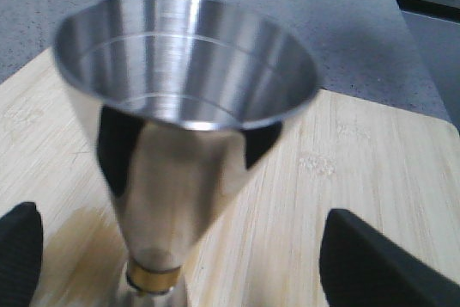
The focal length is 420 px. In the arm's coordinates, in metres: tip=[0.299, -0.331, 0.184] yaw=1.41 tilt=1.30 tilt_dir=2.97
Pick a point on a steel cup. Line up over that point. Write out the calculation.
Steel cup: at (178, 123)
Spot straight below the gripper: (178, 273)
Gap right in the image ~ -0.008 m
Gap up in the image ~ -0.028 m (measured in the arm's xy plane; from this camera angle, the point appears above the landing spot)
Image right, in the arm's axes = (cos(yaw), sin(yaw)) = (cos(1.41), sin(1.41)) = (0.160, 0.987)
Image up, in the arm's axes = (-sin(yaw), cos(yaw)) = (-0.987, 0.160)
Move = gap right * image right + gap up * image up = -0.008 * (0.160, 0.987) + (-0.028) * (-0.987, 0.160) = (0.026, -0.012) m
Goal = tip + move = (0.299, -0.331) + (0.026, -0.012) = (0.325, -0.343) m
Distance to move = sqrt(0.026**2 + (-0.012)**2) = 0.029 m
Lined up already (within 0.02 m)? 0.029 >= 0.02, so no
